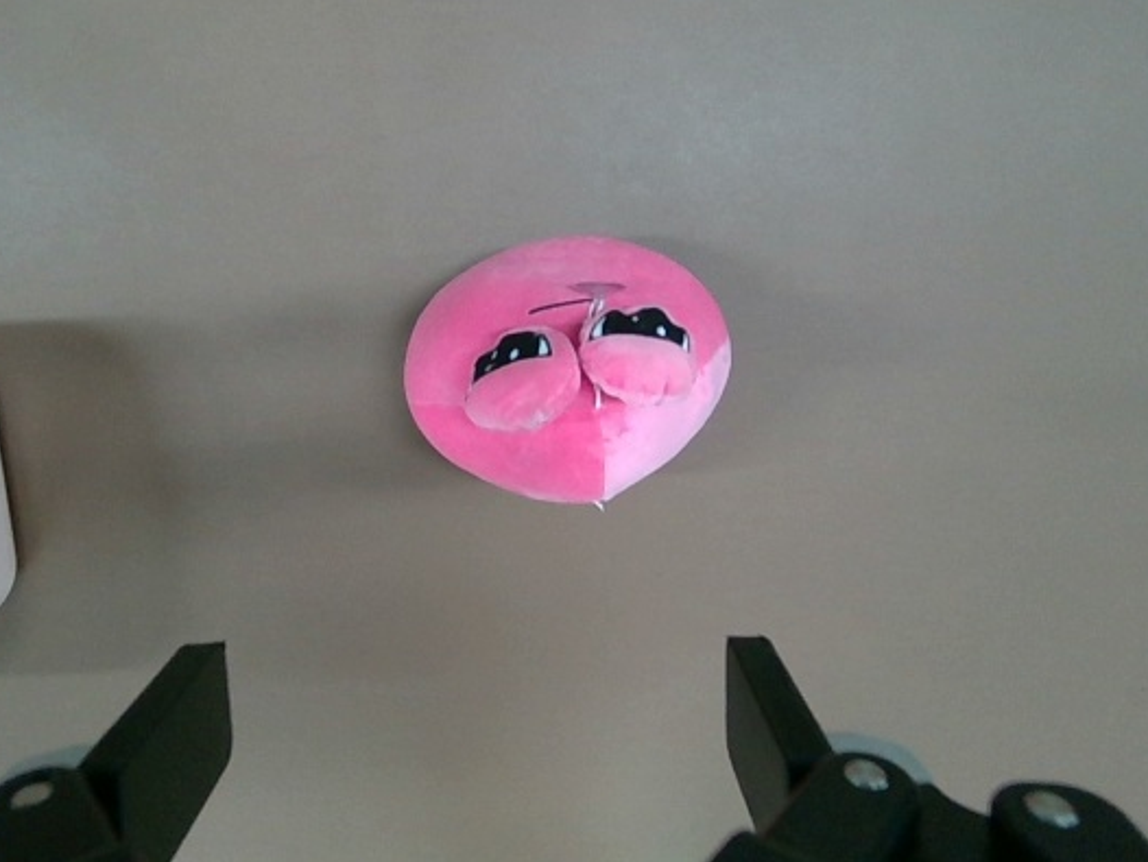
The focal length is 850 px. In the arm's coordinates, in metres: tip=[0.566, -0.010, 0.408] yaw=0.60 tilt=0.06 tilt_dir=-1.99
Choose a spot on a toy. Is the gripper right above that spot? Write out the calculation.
Toy: at (566, 363)
Where the gripper would land: (533, 406)
Offset right in the picture ≈ 0.015 m
Offset up in the picture ≈ 0.016 m
Picture right, in the arm's axes = (cos(yaw), sin(yaw)) = (cos(0.60), sin(0.60)) = (0.825, 0.565)
Picture up, in the arm's axes = (-sin(yaw), cos(yaw)) = (-0.565, 0.825)
Move = offset right · picture right + offset up · picture up = 0.015 · (0.825, 0.565) + 0.016 · (-0.565, 0.825) = (0.003, 0.022) m
Goal = tip + move = (0.566, -0.010) + (0.003, 0.022) = (0.569, 0.012) m
Length of the move = √(0.003² + 0.022²) = 0.022 m
Lined up (within 0.02 m)? 0.022 ≥ 0.02, so no
